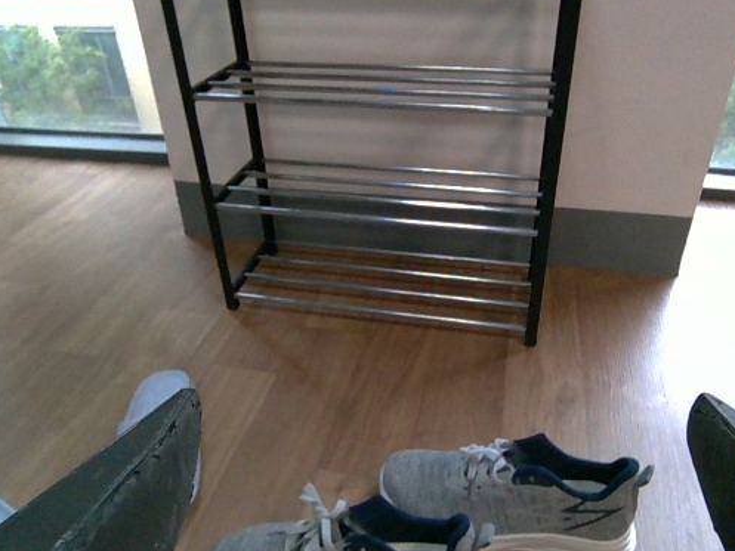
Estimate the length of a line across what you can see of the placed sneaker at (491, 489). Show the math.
Actual span ≈ 25.5 cm
Edge pixels: (382, 472), (633, 513)
Span in the image = √((633 − 382)² + (513 − 472)²) = 254 px
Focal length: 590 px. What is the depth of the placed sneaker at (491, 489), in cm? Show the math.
Depth = focal length × actual span / span in the image = 590 × 25.5 / 254 = 59.2 cm
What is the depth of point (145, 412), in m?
0.78
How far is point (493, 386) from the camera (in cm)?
82.6
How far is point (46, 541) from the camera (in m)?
0.07
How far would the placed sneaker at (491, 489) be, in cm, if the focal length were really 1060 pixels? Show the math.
Depth = focal length × actual span / span in the image = 1060 × 25.5 / 254 = 106.4 cm
